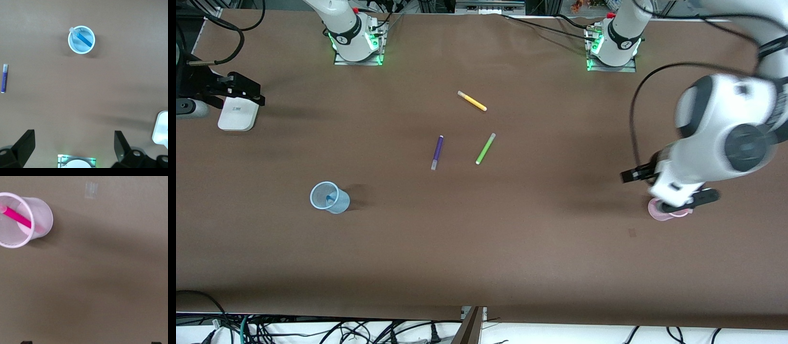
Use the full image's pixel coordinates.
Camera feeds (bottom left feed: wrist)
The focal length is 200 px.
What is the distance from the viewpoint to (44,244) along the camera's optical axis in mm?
448

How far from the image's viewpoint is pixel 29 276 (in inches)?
18.74

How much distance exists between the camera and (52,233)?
0.437m

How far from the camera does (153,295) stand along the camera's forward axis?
1.394ft

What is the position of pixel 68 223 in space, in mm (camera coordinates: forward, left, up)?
(423, 30, 75)

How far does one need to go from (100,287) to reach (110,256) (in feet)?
0.249

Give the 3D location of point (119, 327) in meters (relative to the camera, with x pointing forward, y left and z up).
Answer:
(0.464, -0.085, -0.161)

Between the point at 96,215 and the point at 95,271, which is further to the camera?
the point at 95,271

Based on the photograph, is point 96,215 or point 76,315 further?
point 76,315

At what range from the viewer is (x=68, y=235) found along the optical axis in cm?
43.0

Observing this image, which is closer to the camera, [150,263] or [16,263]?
[150,263]

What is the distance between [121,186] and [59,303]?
0.293 m

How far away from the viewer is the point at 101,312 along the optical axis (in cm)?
46.3

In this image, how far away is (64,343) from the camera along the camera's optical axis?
0.509 metres

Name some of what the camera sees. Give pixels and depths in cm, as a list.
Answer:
- pink marker [17,216]: 36.1 cm

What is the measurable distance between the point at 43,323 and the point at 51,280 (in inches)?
4.72

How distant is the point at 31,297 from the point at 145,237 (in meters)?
0.297

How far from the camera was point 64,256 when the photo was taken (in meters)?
0.444
